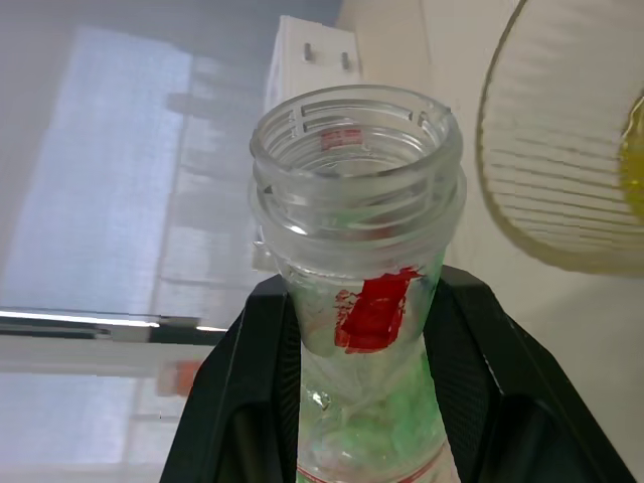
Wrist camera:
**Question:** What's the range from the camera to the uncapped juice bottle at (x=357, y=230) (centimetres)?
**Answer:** Close to 6.1cm.

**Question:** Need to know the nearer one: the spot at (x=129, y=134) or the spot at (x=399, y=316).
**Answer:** I'd say the spot at (x=399, y=316).

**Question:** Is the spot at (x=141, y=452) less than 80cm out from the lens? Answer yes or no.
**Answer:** yes

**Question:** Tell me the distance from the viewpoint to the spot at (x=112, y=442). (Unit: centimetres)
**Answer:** Roughly 57.7cm.

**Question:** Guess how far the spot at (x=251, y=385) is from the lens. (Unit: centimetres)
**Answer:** It's 5.9cm away.

